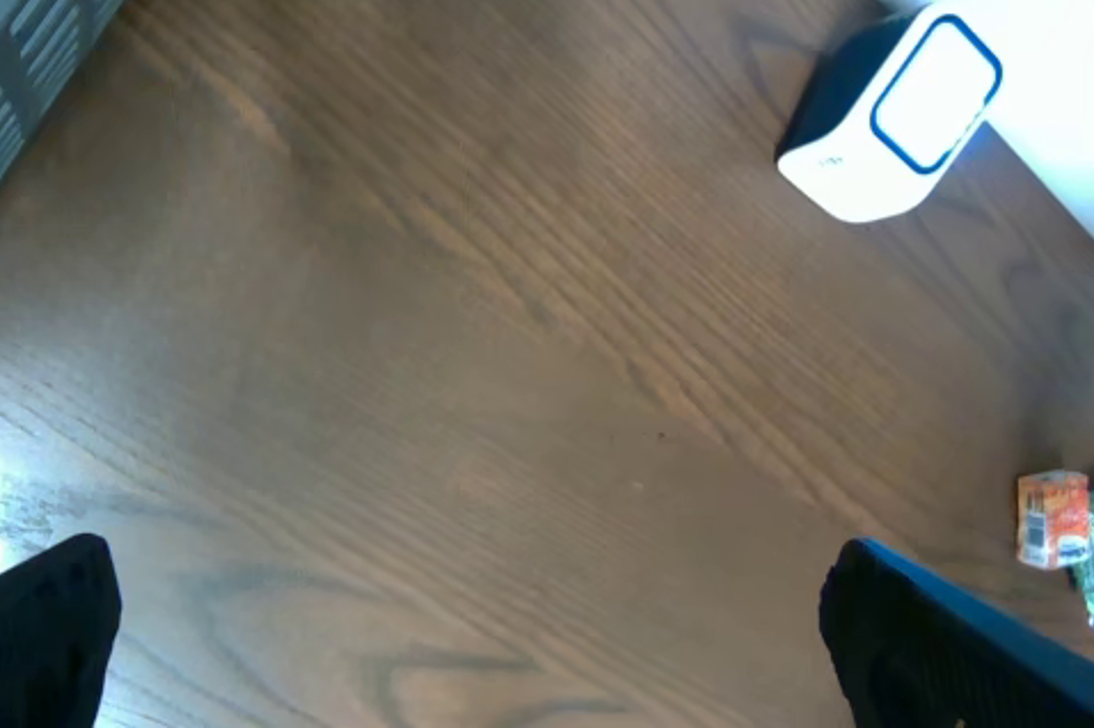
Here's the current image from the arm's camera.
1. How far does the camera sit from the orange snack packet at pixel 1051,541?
Maybe 61.3 cm.
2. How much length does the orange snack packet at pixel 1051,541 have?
8.0 cm.
